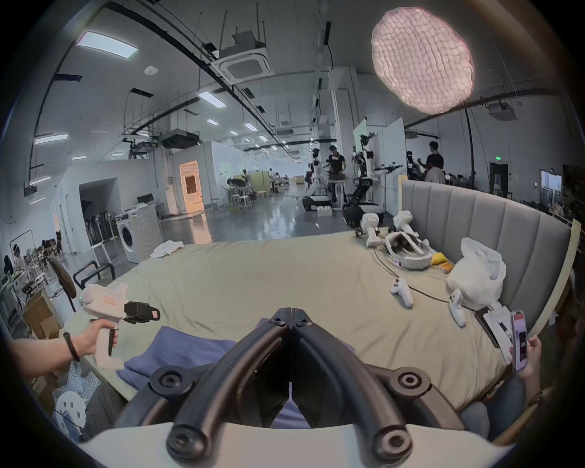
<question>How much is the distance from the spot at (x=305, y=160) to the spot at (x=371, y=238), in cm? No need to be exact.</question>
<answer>697 cm</answer>
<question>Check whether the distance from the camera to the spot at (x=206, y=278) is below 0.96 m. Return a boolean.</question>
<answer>true</answer>
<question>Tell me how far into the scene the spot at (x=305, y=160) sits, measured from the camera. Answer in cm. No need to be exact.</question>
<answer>708 cm</answer>
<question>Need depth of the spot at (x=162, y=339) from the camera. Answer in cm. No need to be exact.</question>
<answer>38 cm</answer>
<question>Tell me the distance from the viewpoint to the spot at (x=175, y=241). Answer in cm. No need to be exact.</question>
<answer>309 cm</answer>
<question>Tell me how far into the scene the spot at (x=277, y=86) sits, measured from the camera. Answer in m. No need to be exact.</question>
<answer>5.35 m</answer>
